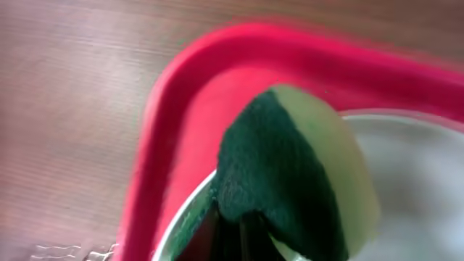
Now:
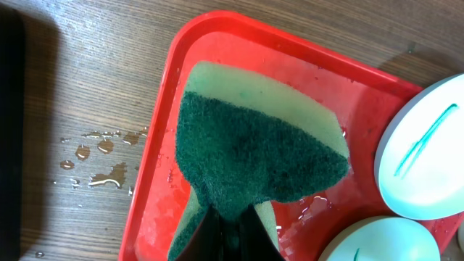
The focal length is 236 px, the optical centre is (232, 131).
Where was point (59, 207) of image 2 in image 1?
out of view
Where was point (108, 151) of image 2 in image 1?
out of view
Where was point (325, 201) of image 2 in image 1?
out of view
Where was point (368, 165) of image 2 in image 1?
out of view
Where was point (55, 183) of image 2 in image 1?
out of view
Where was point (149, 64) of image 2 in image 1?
[128, 129]
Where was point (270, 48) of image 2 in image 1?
[349, 89]
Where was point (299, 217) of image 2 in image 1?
out of view
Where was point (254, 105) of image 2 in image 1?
moved
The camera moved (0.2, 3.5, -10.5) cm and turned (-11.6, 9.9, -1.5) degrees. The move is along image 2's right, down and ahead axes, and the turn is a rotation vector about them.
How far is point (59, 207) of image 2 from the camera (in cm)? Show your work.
In image 1: out of view, so can't triangulate
Depth ≈ 23.2 cm
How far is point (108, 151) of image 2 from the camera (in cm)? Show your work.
In image 1: out of view, so can't triangulate
Depth ≈ 22.5 cm
